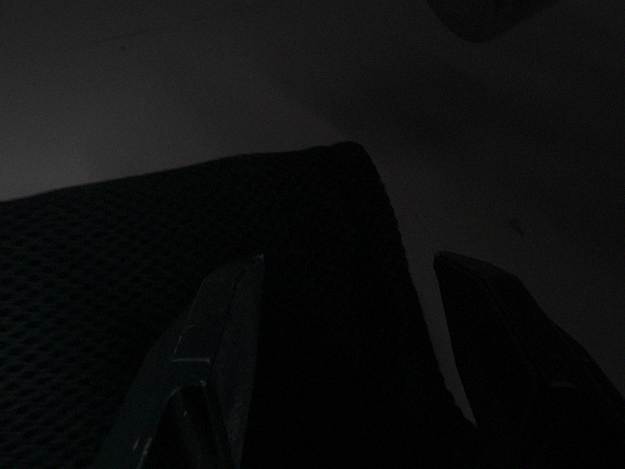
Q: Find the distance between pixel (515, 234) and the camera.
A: It's roughly 14 cm from the lens.
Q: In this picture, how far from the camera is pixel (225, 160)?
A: Its depth is about 12 cm.
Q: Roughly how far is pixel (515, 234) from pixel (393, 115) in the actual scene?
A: Roughly 8 cm.
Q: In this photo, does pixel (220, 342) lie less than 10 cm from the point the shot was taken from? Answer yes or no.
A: yes
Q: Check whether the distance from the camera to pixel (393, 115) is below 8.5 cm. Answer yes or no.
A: no
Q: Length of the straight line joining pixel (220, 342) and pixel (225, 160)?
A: I'd say 7 cm.
